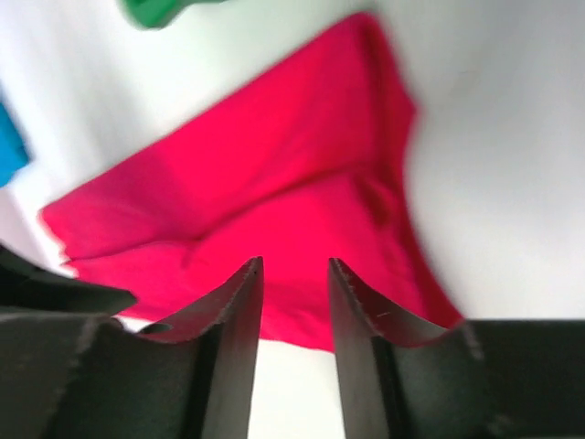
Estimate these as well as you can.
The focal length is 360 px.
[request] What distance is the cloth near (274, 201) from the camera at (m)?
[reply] 0.257
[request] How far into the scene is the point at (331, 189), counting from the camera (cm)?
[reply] 22.5
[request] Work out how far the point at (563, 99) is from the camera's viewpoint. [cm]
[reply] 15.1
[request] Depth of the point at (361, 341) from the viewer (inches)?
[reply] 3.0
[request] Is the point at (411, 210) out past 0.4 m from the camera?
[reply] No.
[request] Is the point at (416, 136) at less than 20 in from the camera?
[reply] Yes.
